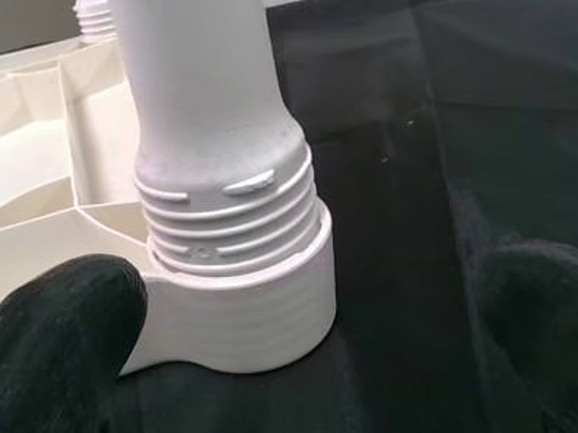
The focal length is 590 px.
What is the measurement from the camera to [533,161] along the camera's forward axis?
26.9 centimetres

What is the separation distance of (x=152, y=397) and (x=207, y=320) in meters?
0.033

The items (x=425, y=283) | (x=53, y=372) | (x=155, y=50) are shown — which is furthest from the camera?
(x=425, y=283)

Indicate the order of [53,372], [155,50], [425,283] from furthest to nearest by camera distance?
[425,283], [155,50], [53,372]

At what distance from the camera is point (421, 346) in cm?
18.1

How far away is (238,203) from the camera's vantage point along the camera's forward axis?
0.150 metres

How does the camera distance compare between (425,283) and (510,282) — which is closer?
(510,282)

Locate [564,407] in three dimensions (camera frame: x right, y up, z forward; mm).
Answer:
(37, -26, 81)

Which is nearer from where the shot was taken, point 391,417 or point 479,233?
point 391,417

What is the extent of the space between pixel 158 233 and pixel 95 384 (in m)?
0.086

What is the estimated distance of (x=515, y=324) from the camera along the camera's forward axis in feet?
0.297

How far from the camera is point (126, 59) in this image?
0.465 ft

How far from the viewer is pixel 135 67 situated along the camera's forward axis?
0.460ft

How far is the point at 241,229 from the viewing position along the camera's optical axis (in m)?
0.152

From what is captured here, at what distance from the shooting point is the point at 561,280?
84 mm

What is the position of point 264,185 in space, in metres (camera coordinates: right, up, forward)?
(-0.006, 0.008, 0.150)

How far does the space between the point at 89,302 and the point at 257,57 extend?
84 millimetres

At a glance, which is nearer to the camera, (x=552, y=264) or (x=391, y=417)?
(x=552, y=264)

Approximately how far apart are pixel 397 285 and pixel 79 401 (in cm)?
14.8

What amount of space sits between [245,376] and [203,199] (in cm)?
6.1

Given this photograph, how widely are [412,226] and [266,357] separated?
93 millimetres

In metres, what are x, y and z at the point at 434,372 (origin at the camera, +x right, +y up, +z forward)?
(0.042, -0.045, 0.172)

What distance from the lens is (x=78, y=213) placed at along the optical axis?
18.8 cm
